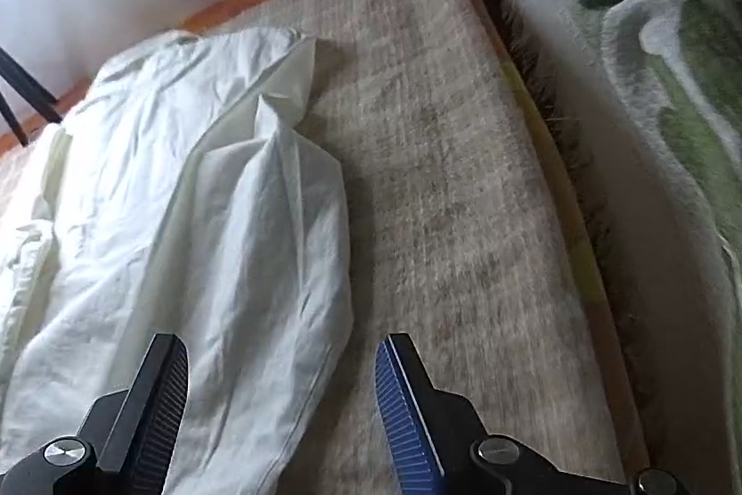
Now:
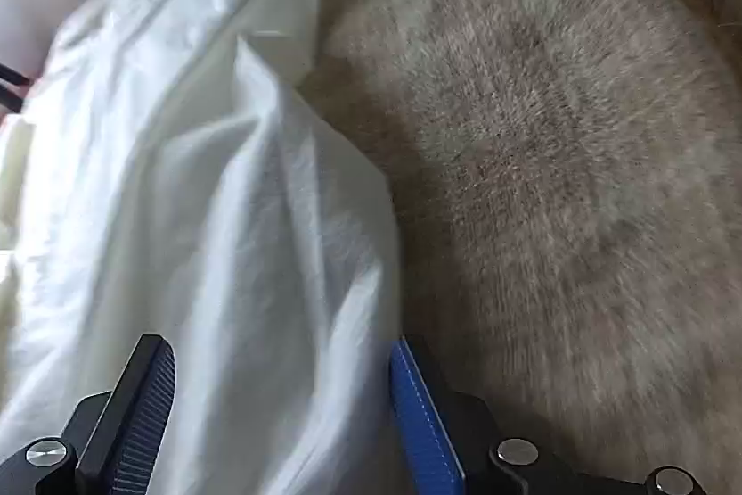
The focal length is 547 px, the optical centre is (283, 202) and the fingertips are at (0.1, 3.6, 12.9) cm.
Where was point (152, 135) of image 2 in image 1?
[187, 158]
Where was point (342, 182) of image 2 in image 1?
[319, 190]
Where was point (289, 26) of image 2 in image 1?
[293, 93]
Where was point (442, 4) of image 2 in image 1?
[386, 92]
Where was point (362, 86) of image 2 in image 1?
[333, 133]
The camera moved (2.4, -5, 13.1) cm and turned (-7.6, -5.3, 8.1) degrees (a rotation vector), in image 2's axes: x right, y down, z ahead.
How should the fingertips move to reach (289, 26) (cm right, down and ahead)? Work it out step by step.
Match in image 1: (293, 93)
Lens distortion: small
Without the rotation = (293, 93) rotated by (7.6, 5.3, -8.1) degrees = (324, 11)
Parallax in x = 324 - 289 = 35 px
Pixels from centre = 324 - 283 = 41 px
Depth = (focal length * move right - pixels from centre * move ahead) / parallax = (547 * 2.4 - 41 * 13.1) / 35 = (1312.8 - 537.1) / 35 = 775.7 / 35 = 22.2 cm
Right of the camera ≈ 0.3 cm
Down from the camera ≈ -7.4 cm
From the fingertips = (right, down, depth) - fingertips = (0.3, -7.4, 22.2) - (0.1, 3.6, 12.9) = (0.2, -11.0, 9.3) cm
Would closing now pinch that exact spot? no
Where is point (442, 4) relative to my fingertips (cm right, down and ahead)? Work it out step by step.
Match in image 1: (386, 92)
Lens distortion: too large to triangulate
Depth by eye ≈ 17.9 cm
Right of the camera ≈ 5.6 cm
Down from the camera ≈ -7.0 cm
From the fingertips = (right, down, depth) - fingertips = (5.6, -7.0, 17.9) - (0.1, 3.6, 12.9) = (5.5, -10.6, 5.0) cm
Would closing now pinch that exact spot? no
